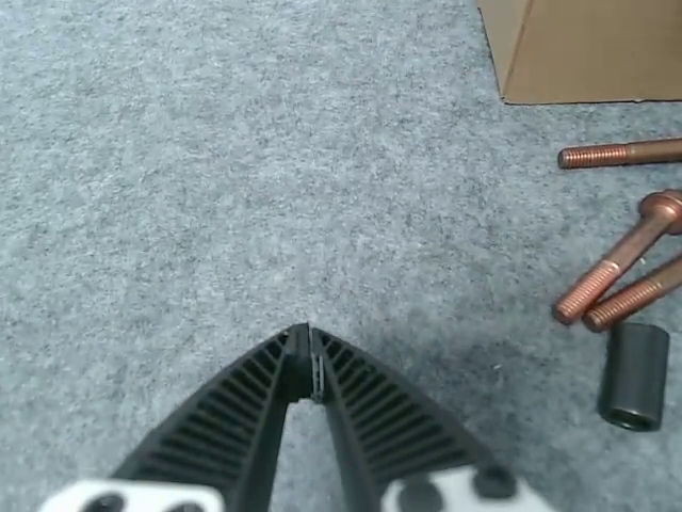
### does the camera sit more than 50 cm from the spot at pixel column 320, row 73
no

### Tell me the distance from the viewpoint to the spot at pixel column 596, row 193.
21.8 cm

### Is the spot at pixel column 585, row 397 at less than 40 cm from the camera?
yes

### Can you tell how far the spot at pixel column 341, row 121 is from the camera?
24.9 cm

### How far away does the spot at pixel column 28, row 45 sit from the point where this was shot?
29.7 cm

